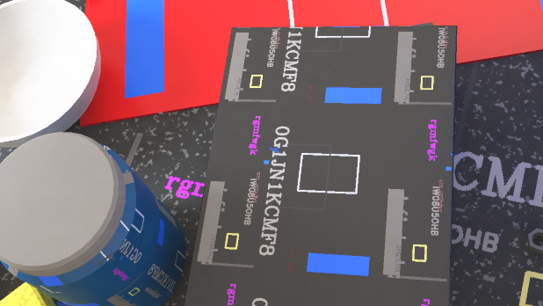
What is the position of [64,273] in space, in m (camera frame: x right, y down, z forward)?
(-0.112, 0.065, 0.408)

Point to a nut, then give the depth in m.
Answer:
[542,234], 0.470 m

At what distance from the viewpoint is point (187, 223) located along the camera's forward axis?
52.6cm

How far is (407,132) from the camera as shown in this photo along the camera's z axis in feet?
1.494

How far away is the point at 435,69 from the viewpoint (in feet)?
1.541

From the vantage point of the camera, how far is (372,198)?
17.40 inches

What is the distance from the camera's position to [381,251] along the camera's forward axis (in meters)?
0.428

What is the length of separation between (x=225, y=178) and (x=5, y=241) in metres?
0.134

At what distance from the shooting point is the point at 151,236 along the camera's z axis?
448 millimetres

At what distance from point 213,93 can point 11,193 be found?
7.41 inches

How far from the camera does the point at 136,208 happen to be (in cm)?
42.5

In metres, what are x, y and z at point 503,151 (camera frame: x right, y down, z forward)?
(0.154, -0.001, 0.503)

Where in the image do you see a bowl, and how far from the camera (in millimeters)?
(21, 72), 602 millimeters

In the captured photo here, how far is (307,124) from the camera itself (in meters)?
0.471

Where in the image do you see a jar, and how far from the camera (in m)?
[83, 228], 0.403 m
